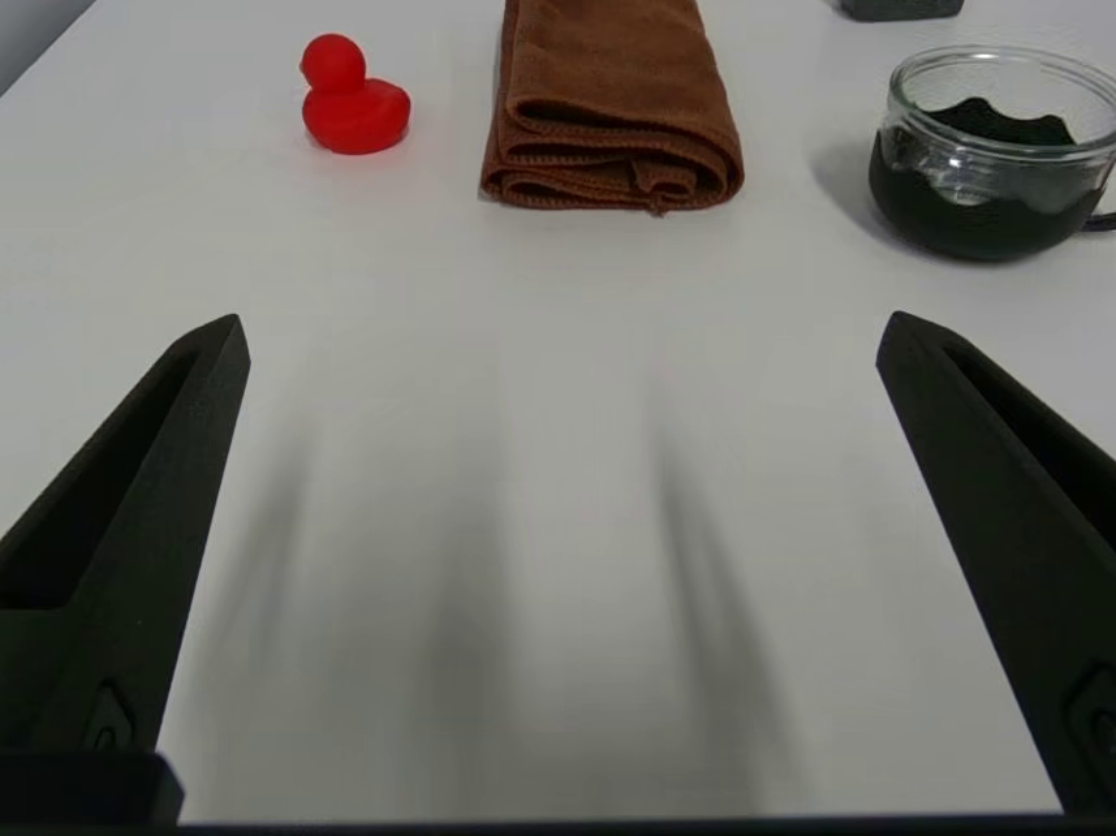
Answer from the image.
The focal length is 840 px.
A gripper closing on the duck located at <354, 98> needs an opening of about 0.036 metres.
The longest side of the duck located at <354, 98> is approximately 0.051 metres.
